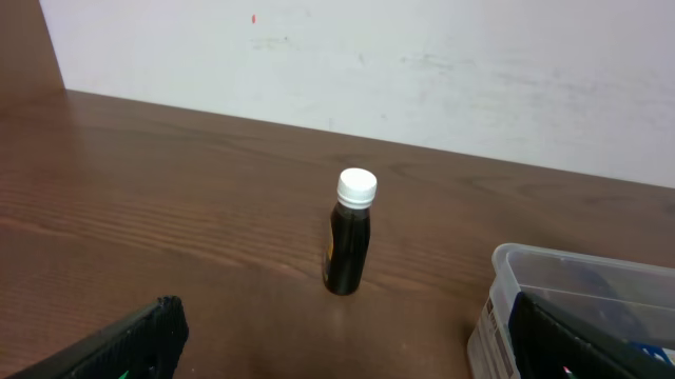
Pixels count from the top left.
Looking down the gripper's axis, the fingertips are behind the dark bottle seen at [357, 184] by 16.5 cm.
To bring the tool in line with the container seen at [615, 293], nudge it right.
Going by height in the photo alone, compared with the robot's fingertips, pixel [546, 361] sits lower.
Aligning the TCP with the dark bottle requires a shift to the right.
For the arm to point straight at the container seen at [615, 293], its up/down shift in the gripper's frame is 10.5 cm down.
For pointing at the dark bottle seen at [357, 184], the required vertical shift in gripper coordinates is down.
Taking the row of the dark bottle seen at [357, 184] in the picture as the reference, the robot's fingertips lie below it.
